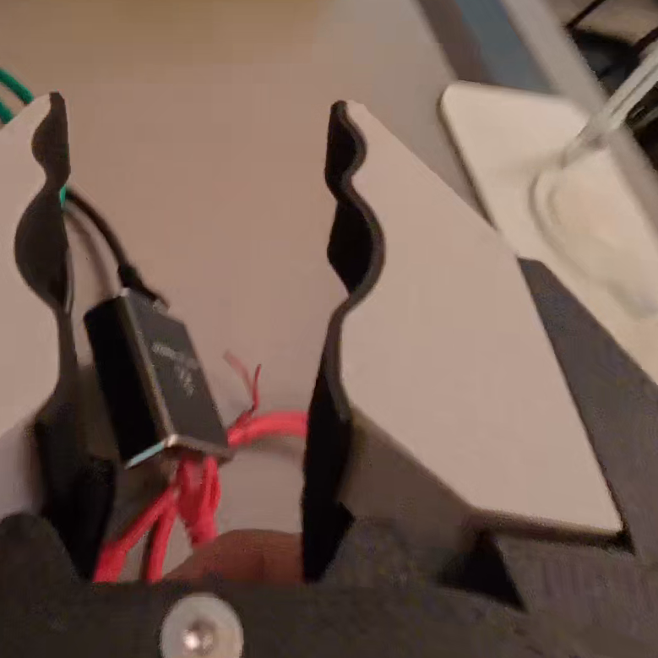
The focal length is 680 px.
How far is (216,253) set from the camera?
1.077ft

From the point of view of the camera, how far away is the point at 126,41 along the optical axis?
342mm

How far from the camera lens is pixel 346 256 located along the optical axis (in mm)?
109

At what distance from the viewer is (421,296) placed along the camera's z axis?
9.0 cm

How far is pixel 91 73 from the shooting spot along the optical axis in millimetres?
320

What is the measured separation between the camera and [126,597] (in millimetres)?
56
